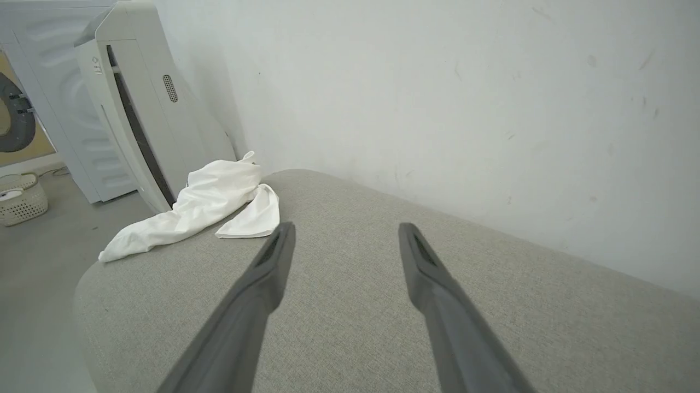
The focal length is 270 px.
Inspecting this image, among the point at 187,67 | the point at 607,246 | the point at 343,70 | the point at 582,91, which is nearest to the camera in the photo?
the point at 582,91

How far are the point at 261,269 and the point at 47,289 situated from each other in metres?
1.280

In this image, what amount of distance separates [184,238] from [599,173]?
0.691 meters

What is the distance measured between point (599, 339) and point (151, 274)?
56.0 centimetres

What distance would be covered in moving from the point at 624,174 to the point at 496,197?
0.198 metres

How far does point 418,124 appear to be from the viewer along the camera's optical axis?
23.08 inches

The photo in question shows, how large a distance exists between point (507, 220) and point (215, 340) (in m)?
0.611

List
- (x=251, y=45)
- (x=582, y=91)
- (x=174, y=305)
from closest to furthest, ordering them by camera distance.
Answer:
(x=174, y=305)
(x=582, y=91)
(x=251, y=45)

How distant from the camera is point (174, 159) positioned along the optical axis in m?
0.910

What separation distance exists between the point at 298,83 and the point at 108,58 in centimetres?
50.7

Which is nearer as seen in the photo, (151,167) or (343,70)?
(343,70)

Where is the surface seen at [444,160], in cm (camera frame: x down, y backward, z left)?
(-7.5, -58.5, -21.0)

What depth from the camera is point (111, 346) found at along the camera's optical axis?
1.031 ft

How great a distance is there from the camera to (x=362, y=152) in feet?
2.370

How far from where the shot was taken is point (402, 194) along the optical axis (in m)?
0.697

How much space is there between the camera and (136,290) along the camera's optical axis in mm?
369

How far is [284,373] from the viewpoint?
0.836 ft

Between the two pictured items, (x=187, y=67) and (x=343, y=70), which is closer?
(x=343, y=70)

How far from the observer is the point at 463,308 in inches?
2.66

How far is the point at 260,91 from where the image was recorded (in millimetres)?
883

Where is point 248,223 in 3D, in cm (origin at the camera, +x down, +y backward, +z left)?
(4.7, -44.9, 16.6)

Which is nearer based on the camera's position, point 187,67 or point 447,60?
point 447,60

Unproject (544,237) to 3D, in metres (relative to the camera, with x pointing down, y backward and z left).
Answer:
(0.083, -0.522, -0.388)
